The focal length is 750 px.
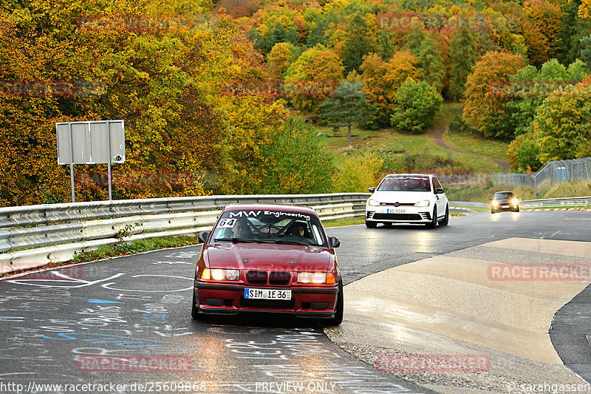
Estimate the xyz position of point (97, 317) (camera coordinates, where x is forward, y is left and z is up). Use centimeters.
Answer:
(825, 217, -132)

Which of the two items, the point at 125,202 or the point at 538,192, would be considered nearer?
the point at 125,202

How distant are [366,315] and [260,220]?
1.75 m

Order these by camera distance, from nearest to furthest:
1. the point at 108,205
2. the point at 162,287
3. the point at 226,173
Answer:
1. the point at 162,287
2. the point at 108,205
3. the point at 226,173

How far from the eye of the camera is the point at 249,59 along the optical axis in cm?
5616

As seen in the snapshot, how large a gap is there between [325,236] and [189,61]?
30.7 m

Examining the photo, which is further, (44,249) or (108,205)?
(108,205)

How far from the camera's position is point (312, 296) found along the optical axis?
314 inches

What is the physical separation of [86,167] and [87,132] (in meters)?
10.7

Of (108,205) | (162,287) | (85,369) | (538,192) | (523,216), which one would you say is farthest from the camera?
(538,192)

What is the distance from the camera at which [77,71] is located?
29297 mm

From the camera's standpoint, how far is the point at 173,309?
355 inches

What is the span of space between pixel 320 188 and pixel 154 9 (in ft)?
59.8

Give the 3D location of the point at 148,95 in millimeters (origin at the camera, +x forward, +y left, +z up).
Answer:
(32969, 6436, 4442)

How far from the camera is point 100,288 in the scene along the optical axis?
1034 cm

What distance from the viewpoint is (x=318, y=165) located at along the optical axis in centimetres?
5300

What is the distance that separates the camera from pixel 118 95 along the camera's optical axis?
32188mm

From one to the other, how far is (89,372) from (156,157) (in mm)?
28423

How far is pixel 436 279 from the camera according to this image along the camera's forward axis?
12180 millimetres

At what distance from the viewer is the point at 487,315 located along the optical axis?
9.98 metres

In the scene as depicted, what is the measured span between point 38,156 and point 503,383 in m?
25.6

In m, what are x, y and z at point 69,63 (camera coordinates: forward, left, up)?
(28.86, 8.67, 5.11)

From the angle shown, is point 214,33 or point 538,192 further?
point 538,192
